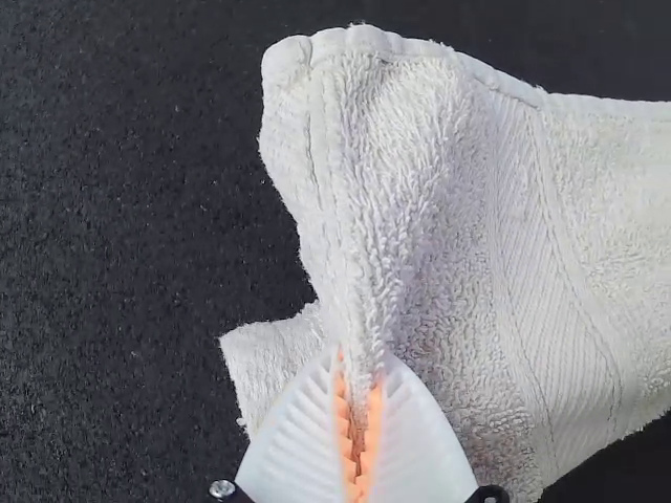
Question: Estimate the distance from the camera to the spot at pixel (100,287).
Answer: about 5.8 inches

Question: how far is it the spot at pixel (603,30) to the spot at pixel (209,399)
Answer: about 7.4 inches

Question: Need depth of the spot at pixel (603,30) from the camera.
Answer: about 7.4 inches

